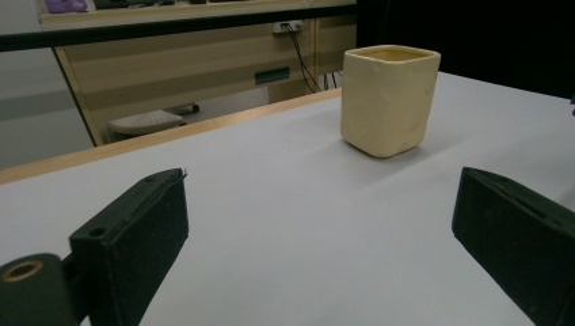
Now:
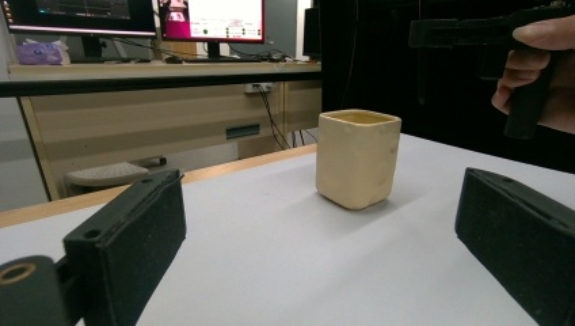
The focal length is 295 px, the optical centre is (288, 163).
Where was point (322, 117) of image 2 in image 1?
[347, 55]
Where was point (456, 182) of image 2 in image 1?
[499, 127]
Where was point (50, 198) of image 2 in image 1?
[95, 145]
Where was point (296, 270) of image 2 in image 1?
[314, 221]
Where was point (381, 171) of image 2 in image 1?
[413, 116]
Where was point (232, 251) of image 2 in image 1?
[250, 200]
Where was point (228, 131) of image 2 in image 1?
[257, 75]
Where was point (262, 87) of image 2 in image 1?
[291, 26]
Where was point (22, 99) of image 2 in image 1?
[57, 50]
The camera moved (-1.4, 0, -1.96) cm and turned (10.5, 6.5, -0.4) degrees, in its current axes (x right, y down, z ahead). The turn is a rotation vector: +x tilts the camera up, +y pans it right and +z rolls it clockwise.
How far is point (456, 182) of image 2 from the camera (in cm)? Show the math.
In image 1: (499, 127)
Lens distortion: small
With the camera's turn undone = (499, 127) rotated by (-10.5, -6.5, 0.4) degrees = (451, 183)
Parallax in x = 451 − 456 = -5 px, too small to triangulate
Estimated depth ≈ 44.6 cm
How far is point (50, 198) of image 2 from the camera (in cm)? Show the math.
In image 1: (95, 145)
Lens distortion: small
With the camera's turn undone = (95, 145) rotated by (-10.5, -6.5, 0.4) degrees = (42, 199)
Parallax in x = 42 − 50 = -8 px, too small to triangulate
Estimated depth ≈ 119.6 cm
